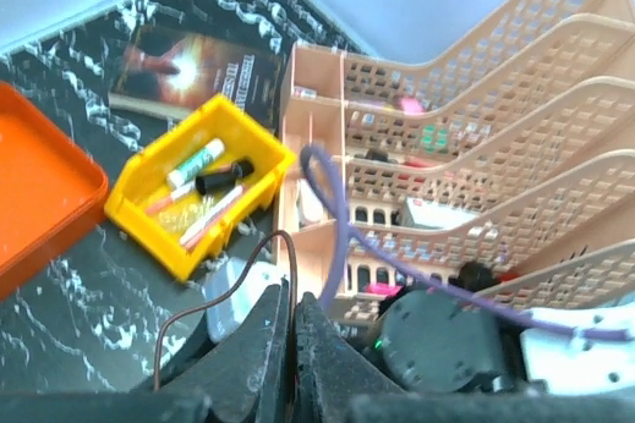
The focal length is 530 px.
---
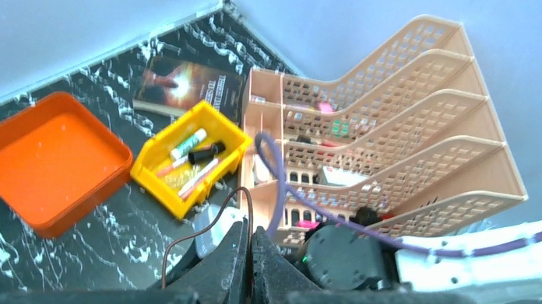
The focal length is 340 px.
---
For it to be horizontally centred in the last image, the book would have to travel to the right.
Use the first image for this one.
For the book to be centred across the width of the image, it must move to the right.
